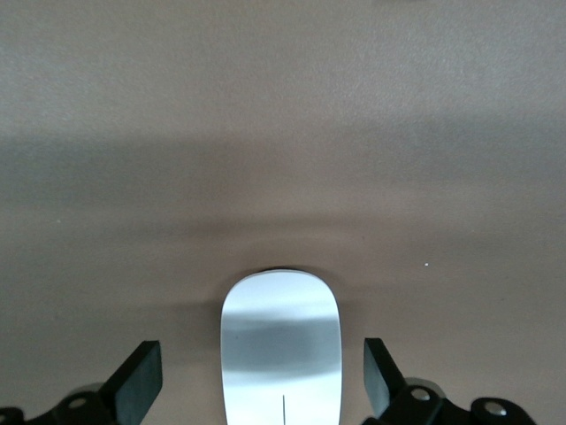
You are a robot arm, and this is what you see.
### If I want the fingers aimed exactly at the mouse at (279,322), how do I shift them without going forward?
Right 0.8cm and up 1.1cm.

